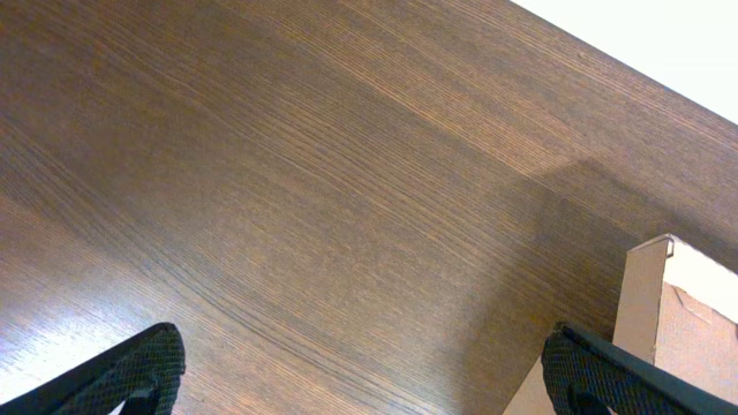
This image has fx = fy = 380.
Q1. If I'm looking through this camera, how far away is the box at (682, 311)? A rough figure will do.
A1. 32 centimeters

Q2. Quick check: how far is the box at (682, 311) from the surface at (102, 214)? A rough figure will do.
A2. 54 centimeters

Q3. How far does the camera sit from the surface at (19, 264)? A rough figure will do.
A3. 37 centimeters

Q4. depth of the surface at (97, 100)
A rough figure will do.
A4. 37 centimeters

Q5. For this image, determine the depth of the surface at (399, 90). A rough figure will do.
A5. 38 centimeters

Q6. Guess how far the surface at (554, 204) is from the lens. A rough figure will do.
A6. 37 centimeters

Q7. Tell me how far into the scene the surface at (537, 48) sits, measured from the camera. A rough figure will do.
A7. 38 centimeters

